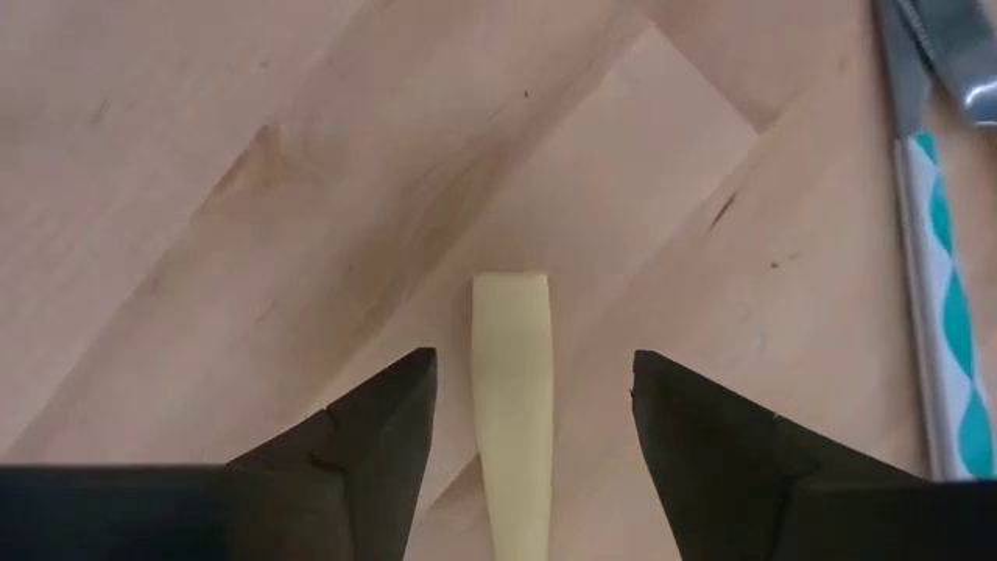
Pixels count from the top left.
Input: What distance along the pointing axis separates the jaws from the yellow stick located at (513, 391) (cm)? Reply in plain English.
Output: Projected onto the approach axis, the distance from the fingertips to the yellow stick located at (513, 391) comes to 1.7 cm.
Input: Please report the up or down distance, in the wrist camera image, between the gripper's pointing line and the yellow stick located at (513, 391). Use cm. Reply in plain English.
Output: The up/down move of the end effector in its own frame that lines it up with the yellow stick located at (513, 391) is 1.6 cm down.
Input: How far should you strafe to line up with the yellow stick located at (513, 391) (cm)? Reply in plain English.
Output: Relative to the jaws, the side-to-side position of the yellow stick located at (513, 391) is 0.6 cm to the left.
